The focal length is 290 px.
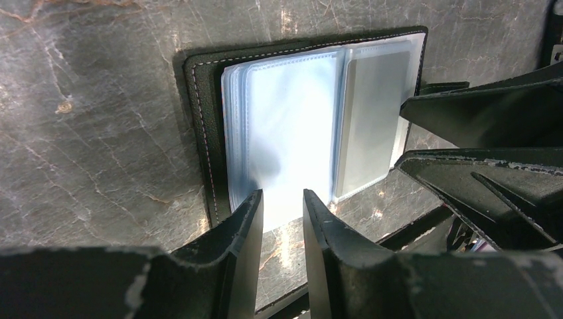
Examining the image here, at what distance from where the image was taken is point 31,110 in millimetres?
90

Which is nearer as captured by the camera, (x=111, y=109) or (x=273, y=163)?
(x=111, y=109)

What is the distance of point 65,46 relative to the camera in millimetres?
88

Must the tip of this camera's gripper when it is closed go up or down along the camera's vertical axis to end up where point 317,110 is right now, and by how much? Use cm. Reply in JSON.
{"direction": "up", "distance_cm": 4.5}

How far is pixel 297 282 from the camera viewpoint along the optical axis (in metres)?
0.22

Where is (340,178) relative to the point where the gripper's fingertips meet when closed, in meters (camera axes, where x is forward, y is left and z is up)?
(0.035, -0.037, 0.007)

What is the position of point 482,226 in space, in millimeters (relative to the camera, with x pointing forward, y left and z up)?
(155, -107, -36)

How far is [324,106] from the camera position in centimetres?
15.3

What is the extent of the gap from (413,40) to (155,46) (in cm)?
15.1

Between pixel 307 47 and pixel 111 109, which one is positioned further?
pixel 307 47

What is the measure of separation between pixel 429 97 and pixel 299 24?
0.10 meters

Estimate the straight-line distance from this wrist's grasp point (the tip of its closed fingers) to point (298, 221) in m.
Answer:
0.05

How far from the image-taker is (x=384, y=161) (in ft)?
0.67

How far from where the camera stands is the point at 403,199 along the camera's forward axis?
267mm

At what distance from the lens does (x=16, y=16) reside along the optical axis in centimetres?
8.0

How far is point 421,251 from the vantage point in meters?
0.35

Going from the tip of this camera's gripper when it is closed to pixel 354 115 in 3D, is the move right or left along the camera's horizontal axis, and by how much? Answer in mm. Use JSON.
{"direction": "right", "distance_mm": 42}

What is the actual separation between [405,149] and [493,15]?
0.13 meters

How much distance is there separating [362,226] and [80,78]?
216mm

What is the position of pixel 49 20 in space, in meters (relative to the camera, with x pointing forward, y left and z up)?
(0.084, 0.070, 0.041)

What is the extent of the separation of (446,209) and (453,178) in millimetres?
249

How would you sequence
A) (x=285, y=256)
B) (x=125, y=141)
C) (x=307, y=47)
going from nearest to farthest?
(x=125, y=141) < (x=307, y=47) < (x=285, y=256)

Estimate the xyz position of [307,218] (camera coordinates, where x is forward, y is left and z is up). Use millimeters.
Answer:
(112, -8, -22)

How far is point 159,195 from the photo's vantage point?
0.412 feet

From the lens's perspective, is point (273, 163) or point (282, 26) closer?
point (282, 26)

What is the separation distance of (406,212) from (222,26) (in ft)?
0.81

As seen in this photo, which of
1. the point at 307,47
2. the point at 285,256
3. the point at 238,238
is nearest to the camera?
the point at 238,238
